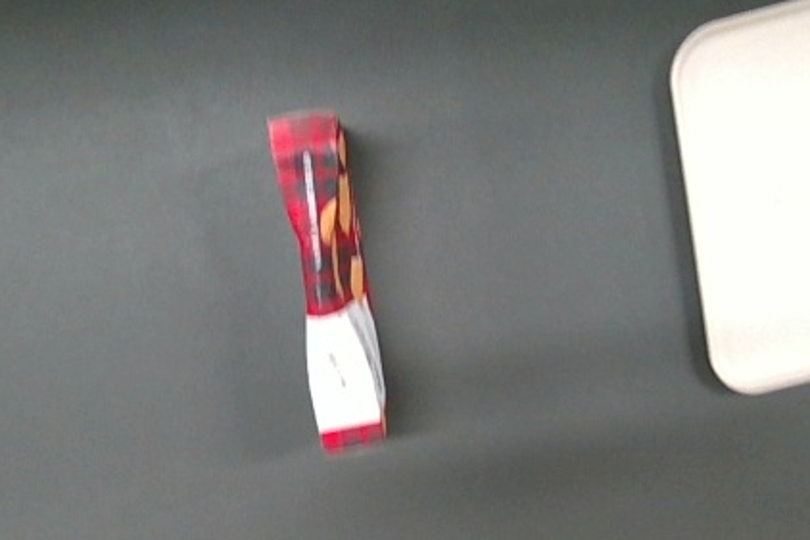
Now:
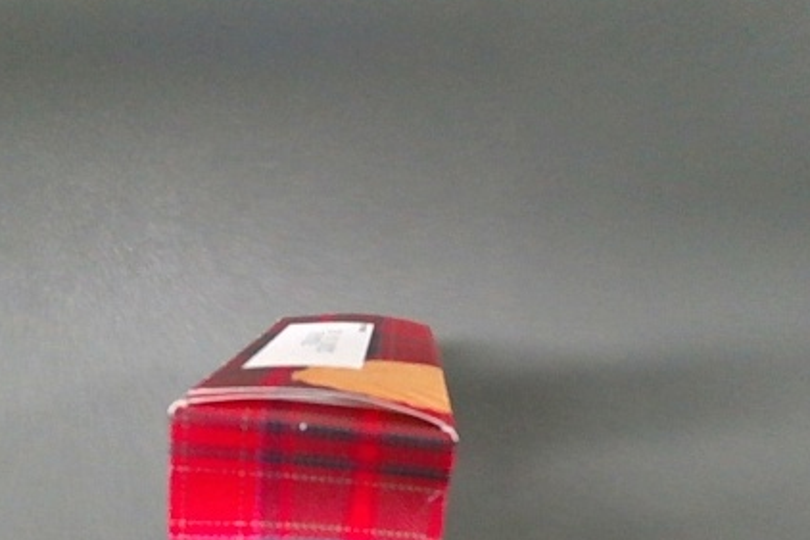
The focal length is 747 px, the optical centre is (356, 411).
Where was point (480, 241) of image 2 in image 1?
[441, 45]
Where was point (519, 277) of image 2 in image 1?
[464, 64]
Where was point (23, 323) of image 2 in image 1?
[191, 116]
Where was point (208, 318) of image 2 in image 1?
[293, 103]
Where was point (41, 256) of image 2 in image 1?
[198, 76]
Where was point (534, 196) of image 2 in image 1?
[469, 16]
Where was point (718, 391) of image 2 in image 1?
[580, 121]
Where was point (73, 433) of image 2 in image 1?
[223, 177]
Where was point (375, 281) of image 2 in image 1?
[384, 74]
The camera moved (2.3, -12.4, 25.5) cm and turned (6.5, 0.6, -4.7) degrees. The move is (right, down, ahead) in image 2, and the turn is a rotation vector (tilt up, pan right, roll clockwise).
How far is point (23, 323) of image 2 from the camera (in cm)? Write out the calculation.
Same point in image 1: (191, 116)
Lens distortion: small
With the camera's turn undone = (191, 116) rotated by (-6.5, -0.6, 4.7) degrees = (210, 197)
Disparity in x = 210 - 23 = 187 px
Pixels from centre = 210 - 356 = -146 px
Depth = (focal length * move right - pixels from centre * move ahead) / disparity = (747 * 2.3 - (-146) * 25.5) / 187 = (1718.1 - (-3723)) / 187 = 5441.1 / 187 = 29.1 cm
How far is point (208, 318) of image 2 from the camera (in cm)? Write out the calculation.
Same point in image 1: (293, 103)
Lens distortion: small
With the camera's turn undone = (293, 103) rotated by (-6.5, -0.6, 4.7) degrees = (309, 194)
Disparity in y = 194 - 318 = -124 px
Pixels from centre = 194 - 411 = -217 px
Depth = (focal length * move down - pixels from centre * move ahead) / disparity = (747 * (-12.4) - (-217) * 25.5) / (-124) = (-9262.8 - (-5533.5)) / (-124) = -3729.3 / (-124) = 30.1 cm
